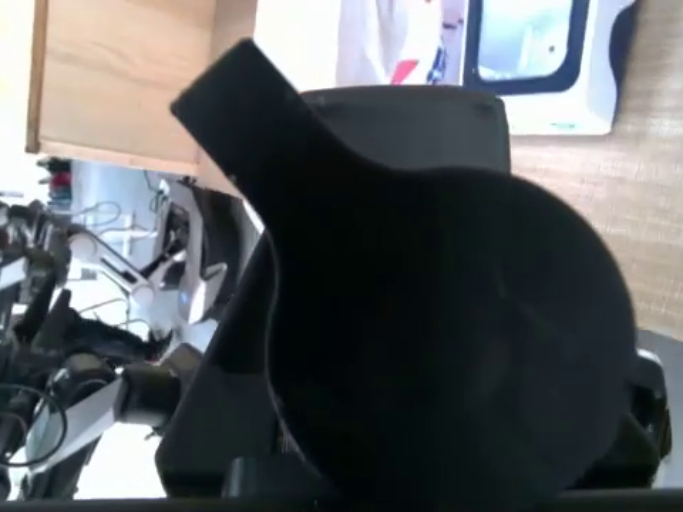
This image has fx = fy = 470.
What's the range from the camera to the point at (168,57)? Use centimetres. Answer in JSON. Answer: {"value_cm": 74.8}
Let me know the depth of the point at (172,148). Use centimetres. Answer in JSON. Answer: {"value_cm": 79.4}
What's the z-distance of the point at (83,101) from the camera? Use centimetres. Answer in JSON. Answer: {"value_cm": 69.2}
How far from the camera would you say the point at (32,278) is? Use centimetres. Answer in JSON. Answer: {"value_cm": 141.5}
